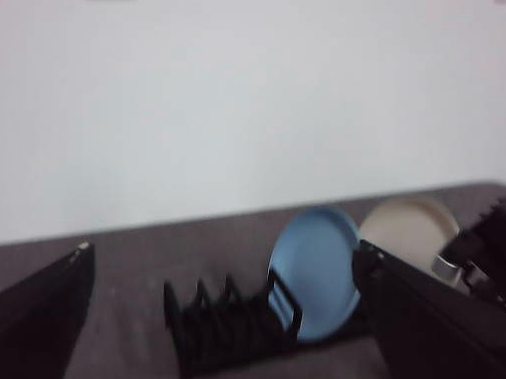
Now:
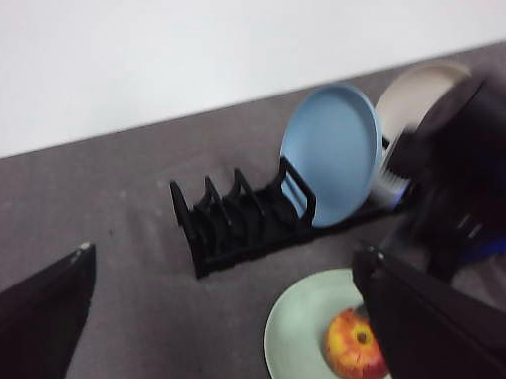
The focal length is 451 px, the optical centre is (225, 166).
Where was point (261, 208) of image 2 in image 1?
[249, 316]
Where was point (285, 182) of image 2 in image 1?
[272, 294]
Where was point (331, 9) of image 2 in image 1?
[320, 140]
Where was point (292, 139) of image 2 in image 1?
[281, 253]
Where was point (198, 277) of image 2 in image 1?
out of view
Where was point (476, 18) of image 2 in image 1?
[447, 162]
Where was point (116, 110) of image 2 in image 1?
[116, 210]
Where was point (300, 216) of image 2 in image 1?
[285, 329]
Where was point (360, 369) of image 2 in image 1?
out of view
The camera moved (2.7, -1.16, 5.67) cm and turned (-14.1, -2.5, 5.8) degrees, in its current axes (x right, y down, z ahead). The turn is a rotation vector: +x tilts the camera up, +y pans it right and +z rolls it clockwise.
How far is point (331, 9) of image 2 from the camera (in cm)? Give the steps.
Same point in image 1: (320, 140)
Lens distortion: small
With the camera's turn undone = (320, 140) rotated by (14.1, 2.5, -5.8) degrees = (337, 13)
Shift in x = 337 - 331 = 6 px, too small to triangulate
Depth by eye ≈ 89.7 cm
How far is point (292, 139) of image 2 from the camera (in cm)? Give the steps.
Same point in image 1: (281, 253)
Lens distortion: small
With the camera's turn undone = (281, 253) rotated by (14.1, 2.5, -5.8) degrees = (303, 134)
Shift in x = 303 - 292 = 11 px
Pixels from centre = 303 - 225 = 78 px
Depth = (focal length × move right - pixels from centre × move ahead) / shift = (451 × 2.7 - 78 × 5.67) / 11 = (1217.7 - 442.26) / 11 = 775.44 / 11 = 70.5 cm
